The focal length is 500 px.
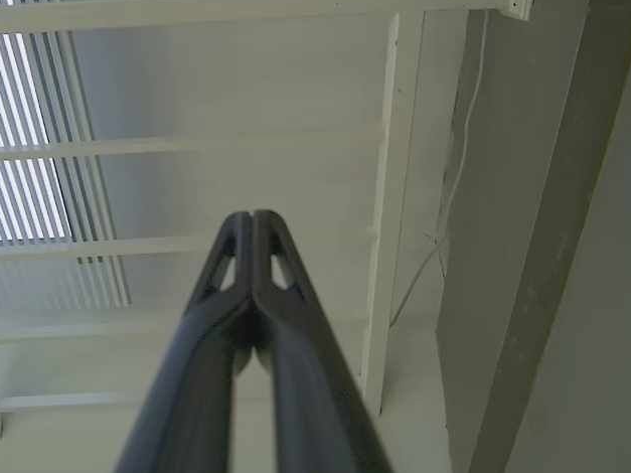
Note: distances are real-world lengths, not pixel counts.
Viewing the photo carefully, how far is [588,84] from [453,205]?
341 mm

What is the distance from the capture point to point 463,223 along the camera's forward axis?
939 mm

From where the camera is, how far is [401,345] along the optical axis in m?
1.207

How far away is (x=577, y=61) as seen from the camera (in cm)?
64.7

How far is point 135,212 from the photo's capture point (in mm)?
1074

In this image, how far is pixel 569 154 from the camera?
0.725 m

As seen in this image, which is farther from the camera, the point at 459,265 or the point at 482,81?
the point at 459,265

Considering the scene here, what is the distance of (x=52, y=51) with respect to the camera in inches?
29.66

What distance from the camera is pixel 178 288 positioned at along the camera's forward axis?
1144 mm

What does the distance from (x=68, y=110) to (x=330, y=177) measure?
0.574 metres

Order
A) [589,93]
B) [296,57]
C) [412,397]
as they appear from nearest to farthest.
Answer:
[589,93]
[296,57]
[412,397]

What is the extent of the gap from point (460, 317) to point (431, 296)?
17.3cm

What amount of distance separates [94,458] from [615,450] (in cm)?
95.1

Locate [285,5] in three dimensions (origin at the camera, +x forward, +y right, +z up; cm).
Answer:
(66.7, -4.0, 32.4)

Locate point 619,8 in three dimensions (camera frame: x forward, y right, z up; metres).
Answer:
(0.617, 0.363, 0.274)

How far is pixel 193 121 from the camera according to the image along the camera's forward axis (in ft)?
3.243

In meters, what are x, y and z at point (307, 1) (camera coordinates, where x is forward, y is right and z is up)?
(0.671, -0.009, 0.330)

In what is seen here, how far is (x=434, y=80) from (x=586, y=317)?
0.485m

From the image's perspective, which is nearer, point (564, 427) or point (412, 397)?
point (564, 427)

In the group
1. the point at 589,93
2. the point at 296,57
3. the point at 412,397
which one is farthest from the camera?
the point at 412,397

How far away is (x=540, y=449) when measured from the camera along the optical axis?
91.5 cm

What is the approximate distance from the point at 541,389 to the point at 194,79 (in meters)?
0.827

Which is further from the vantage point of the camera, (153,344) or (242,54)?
(153,344)
